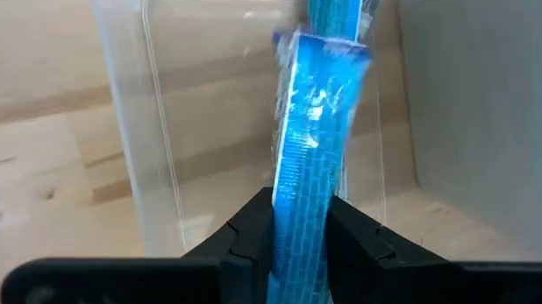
How much further from the lens than the surface at [460, 201] is the surface at [425, 230] in inches? No need to be exact.
Answer: 2
From where the camera sits, does the surface at [213, 114] lie nearer than the bright blue bar near [310, 160]? Return a boolean.
Answer: false
What's the distance to the surface at [428, 164] from the camera position in inches? No need to be exact.
Answer: 7
Between the bright blue bar near [310, 160] and the surface at [260, 121], what's the distance in inches? No need to be exact.
Answer: 3
What distance separates the surface at [260, 121] from the camera in inches? No need to be exact.
Answer: 6
Could you check if the surface at [15, 147] is closer to the camera than 8 in? Return a boolean.
Answer: true
